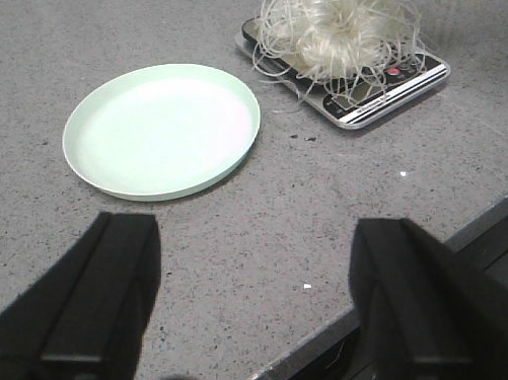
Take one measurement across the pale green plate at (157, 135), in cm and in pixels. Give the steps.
True span: about 18.0 cm
Opposite edges: (63, 149), (260, 116)
Apparent span = sqrt((260 - 63)^2 + (149 - 116)^2) = 200 px
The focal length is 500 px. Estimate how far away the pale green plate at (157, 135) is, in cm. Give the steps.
Distance from the camera = focal length * true span / apparent span = 500 * 18.0 / 200 = 45.0 cm
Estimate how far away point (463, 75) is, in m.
0.530
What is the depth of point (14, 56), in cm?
60.4
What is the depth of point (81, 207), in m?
0.422
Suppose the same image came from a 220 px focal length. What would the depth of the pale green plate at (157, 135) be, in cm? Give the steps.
Distance from the camera = focal length * true span / apparent span = 220 * 18.0 / 200 = 19.8 cm
